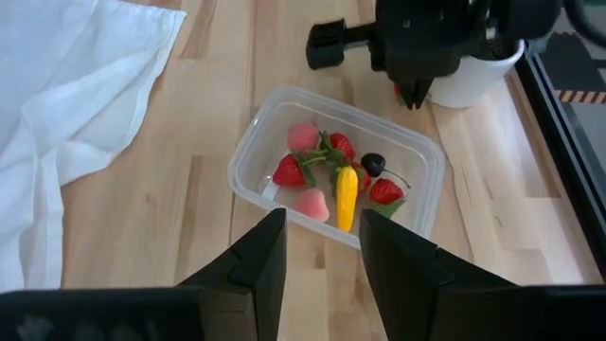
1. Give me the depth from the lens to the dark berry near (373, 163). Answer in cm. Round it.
31 cm
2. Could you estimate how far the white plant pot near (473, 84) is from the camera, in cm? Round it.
35 cm
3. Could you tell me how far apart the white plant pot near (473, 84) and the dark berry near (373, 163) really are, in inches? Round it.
6 in
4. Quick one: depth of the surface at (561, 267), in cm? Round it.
30 cm
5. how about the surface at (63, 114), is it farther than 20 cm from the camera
yep
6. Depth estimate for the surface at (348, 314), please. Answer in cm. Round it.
26 cm
